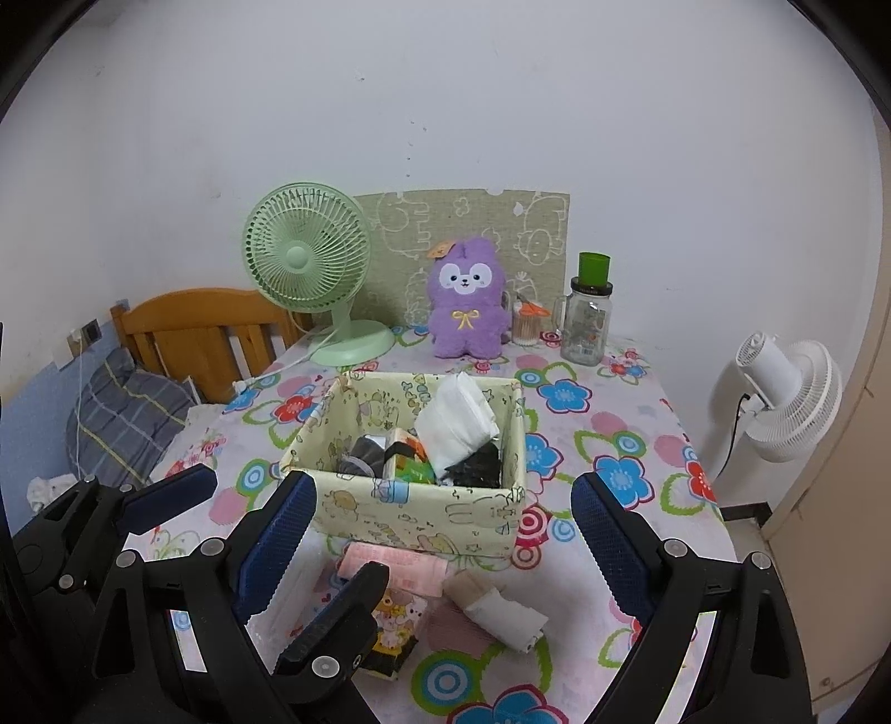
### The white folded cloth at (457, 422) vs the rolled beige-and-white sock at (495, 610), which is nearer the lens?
The rolled beige-and-white sock.

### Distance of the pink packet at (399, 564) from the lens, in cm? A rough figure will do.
Estimated at 27 centimeters.

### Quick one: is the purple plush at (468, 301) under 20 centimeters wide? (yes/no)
yes

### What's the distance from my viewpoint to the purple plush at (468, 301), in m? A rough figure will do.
It's about 0.56 meters away.

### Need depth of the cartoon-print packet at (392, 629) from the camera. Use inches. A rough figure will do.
The cartoon-print packet at (392, 629) sits about 8 inches away.

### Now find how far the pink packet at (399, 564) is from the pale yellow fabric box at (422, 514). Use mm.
Roughly 68 millimeters in a straight line.

